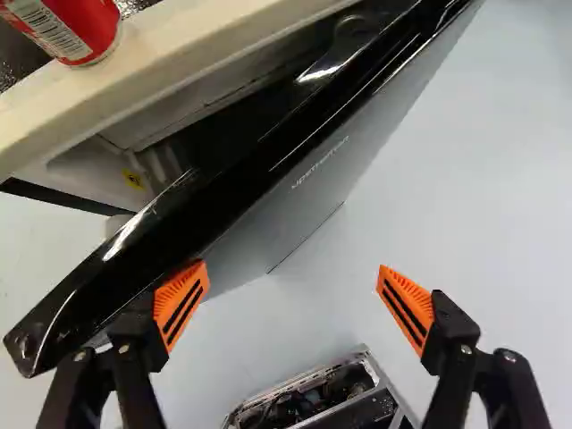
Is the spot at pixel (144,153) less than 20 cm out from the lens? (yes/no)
No.
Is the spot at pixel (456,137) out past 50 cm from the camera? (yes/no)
Yes.
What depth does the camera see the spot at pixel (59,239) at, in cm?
Around 96.2 cm.
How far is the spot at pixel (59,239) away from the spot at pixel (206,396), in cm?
96.5 cm or so.
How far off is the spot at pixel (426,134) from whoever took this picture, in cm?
98.9 cm.
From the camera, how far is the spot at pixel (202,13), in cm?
Approximately 15.1 cm.
